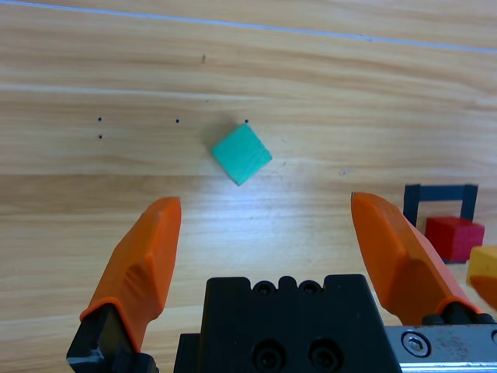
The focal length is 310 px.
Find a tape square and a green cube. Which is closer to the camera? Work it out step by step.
Tape square: pixel (439, 192), depth ~ 36.2 cm
Green cube: pixel (241, 154), depth ~ 26.8 cm
Comparison: 26.8 < 36.2
Closer to the camera: green cube
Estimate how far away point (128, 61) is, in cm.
27.5
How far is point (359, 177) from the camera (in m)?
0.34
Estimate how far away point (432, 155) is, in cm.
35.2
